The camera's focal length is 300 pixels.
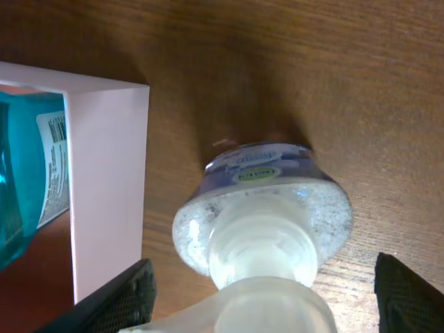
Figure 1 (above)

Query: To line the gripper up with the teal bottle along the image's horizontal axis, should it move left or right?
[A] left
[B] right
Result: A
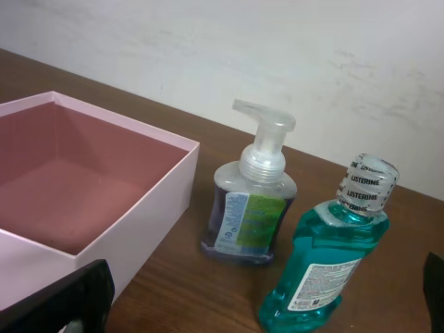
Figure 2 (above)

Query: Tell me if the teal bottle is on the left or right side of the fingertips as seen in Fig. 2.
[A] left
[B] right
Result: B
